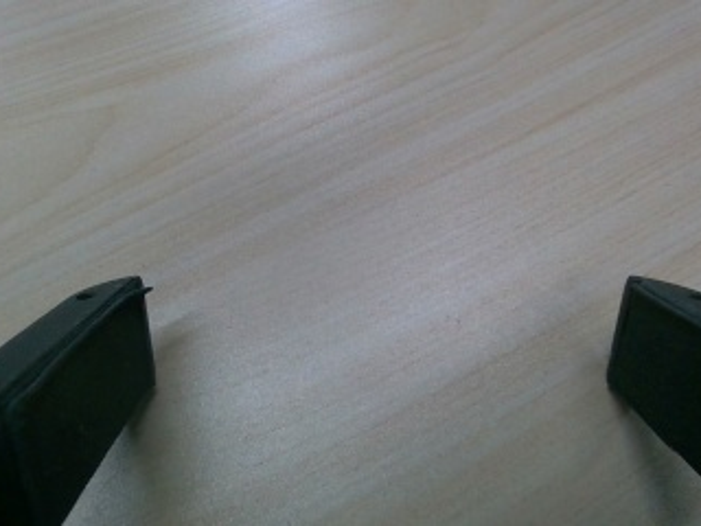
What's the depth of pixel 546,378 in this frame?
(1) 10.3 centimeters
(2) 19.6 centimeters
(1) 10.3 centimeters
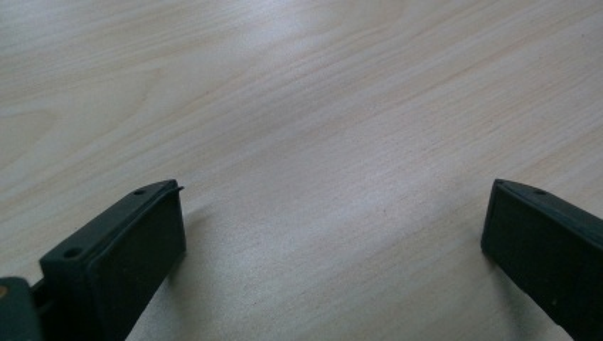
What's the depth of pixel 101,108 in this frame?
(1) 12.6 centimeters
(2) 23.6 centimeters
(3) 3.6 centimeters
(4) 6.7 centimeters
(1) 12.6 centimeters
